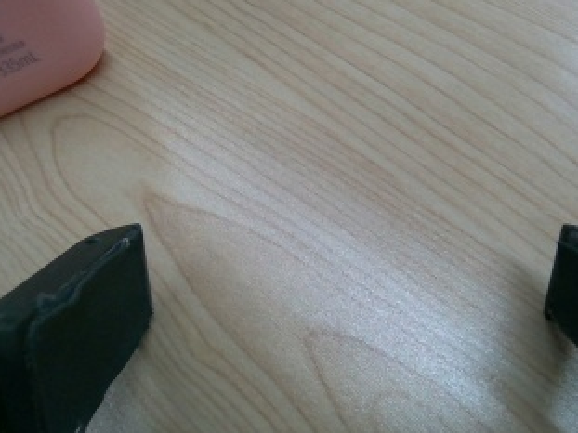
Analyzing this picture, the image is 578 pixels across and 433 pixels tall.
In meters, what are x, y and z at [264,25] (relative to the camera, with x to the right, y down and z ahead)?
(-0.008, -0.067, 0.141)

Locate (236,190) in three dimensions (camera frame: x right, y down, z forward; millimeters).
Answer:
(-14, -7, 112)

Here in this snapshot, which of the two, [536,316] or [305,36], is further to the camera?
[305,36]

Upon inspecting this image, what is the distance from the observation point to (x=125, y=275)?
0.077m

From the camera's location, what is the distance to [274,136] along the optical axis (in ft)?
0.391

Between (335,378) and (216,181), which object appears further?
(216,181)

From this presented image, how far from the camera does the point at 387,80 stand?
5.00 inches

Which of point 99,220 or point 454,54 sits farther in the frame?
point 454,54

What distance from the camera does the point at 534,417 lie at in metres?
0.085

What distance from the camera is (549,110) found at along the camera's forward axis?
4.70 inches

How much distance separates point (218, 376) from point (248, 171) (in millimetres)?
54

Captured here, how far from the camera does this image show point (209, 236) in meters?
0.106

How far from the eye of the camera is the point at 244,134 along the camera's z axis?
12.0 cm

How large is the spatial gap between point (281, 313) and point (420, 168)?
0.056 meters

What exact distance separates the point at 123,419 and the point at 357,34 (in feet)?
0.429

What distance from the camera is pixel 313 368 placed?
9.1 cm

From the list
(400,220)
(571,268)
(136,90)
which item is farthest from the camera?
(136,90)

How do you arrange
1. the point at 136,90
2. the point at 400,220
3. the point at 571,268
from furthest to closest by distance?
the point at 136,90, the point at 400,220, the point at 571,268

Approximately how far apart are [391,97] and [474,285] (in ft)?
0.203

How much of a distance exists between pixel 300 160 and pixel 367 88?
0.034 metres

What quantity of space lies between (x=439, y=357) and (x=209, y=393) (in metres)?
0.053

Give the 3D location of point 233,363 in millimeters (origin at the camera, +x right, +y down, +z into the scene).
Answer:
(-13, 33, 92)

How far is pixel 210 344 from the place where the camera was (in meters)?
0.094
